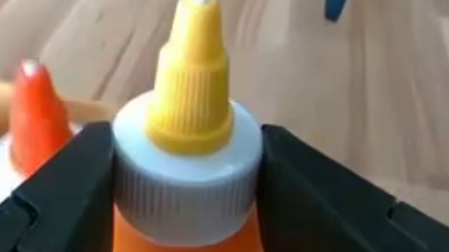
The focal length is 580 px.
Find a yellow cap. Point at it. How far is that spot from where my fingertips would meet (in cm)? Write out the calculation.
Where the fingertips would meet: at (198, 156), depth ≈ 11.0 cm
Yellow cap: at (189, 107), depth ≈ 9.2 cm
Ahead = object depth - fingertip depth = 9.2 - 11.0 = -1.8 cm
Right of the fingertips ≈ -0.3 cm
Down from the fingertips ≈ -1.1 cm
Total distance = √(ahead² + right² + down²) = √((-1.8)² + (-0.3)² + (-1.1)²) = 2.1 cm
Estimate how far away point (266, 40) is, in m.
0.339
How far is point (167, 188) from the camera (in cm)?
9.1
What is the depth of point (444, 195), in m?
0.246
